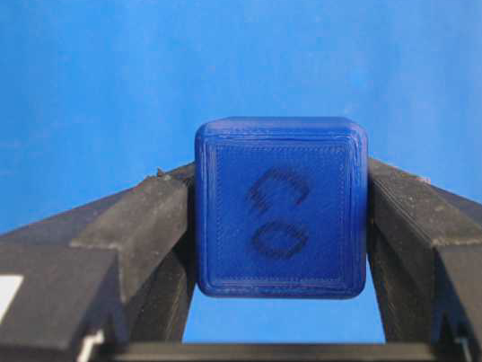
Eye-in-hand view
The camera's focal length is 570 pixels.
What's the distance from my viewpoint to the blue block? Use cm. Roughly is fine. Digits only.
13
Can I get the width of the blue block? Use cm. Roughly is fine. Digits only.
4
